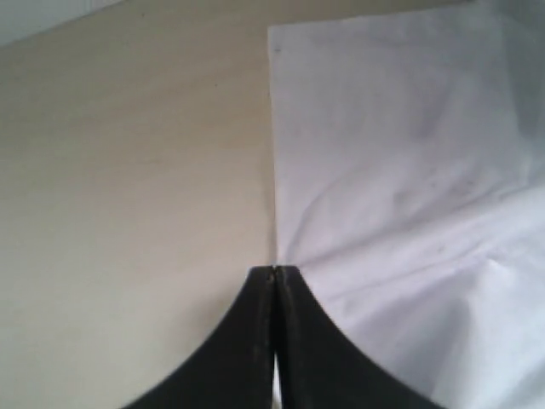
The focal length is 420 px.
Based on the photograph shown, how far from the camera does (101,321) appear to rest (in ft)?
0.700

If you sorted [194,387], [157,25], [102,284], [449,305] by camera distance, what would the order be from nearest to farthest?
[194,387] < [449,305] < [102,284] < [157,25]

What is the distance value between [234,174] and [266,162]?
0.019m

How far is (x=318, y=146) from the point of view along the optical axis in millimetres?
230

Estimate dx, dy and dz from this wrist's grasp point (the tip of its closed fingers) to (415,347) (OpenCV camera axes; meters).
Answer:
(0.056, 0.033, 0.050)

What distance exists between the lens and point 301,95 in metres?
0.245

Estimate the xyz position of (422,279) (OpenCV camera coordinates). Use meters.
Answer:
(0.067, 0.041, 0.185)

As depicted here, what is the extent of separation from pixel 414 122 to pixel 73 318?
0.671ft

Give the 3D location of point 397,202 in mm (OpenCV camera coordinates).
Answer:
(62, 8, 207)

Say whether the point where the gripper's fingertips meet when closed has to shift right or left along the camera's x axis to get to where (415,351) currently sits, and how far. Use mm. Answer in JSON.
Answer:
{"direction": "right", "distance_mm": 57}

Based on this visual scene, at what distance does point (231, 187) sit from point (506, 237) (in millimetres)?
135

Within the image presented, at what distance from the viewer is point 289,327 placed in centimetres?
8.4

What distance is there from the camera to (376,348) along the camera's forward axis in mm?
170

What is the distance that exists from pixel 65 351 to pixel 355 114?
194mm

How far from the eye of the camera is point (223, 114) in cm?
25.1

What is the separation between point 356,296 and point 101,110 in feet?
0.634

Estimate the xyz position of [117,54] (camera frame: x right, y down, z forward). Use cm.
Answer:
(-10.4, -8.9, 28.6)

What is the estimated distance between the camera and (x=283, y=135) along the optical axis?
0.777 ft

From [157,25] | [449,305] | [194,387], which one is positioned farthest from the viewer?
[157,25]

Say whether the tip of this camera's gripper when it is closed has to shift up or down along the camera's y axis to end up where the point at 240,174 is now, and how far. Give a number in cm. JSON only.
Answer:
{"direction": "up", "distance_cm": 3.8}

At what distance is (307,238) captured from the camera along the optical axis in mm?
210

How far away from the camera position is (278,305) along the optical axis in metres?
0.095

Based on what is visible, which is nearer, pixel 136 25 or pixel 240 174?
pixel 240 174

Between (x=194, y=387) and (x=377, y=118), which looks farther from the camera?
(x=377, y=118)

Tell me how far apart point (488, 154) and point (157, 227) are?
0.175 metres

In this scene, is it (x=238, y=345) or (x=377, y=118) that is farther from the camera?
(x=377, y=118)

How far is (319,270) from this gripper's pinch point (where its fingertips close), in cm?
8.6
